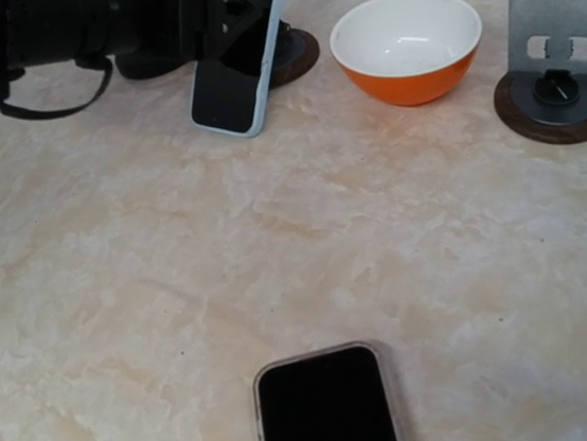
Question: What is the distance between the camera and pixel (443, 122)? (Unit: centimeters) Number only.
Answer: 40.6

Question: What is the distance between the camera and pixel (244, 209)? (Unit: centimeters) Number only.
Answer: 40.2

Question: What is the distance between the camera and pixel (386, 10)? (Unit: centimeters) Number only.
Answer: 43.7

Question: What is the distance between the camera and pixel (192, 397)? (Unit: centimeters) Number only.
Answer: 31.7

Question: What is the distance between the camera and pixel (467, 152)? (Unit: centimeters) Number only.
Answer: 38.2

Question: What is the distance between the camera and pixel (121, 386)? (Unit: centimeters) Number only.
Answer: 33.4

